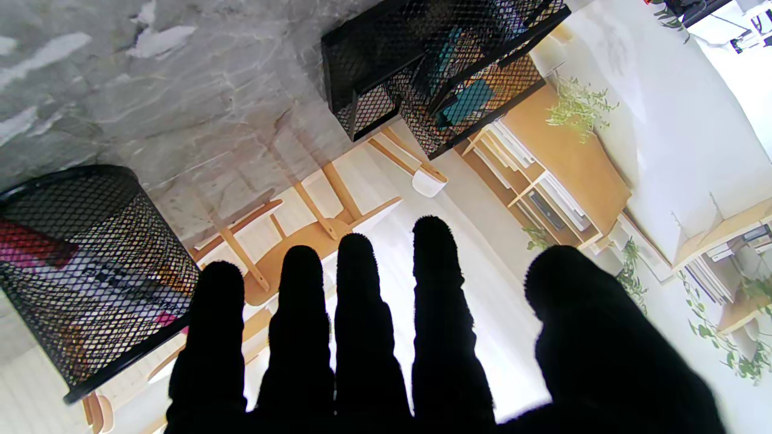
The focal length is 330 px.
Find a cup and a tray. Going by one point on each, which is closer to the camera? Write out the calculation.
Cup: at (78, 272), depth: about 16.4 cm
Tray: at (433, 66), depth: about 21.7 cm
Comparison: 16.4 < 21.7
Closer: cup
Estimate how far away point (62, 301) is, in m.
0.160
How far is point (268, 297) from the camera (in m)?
0.446
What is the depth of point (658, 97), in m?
0.649
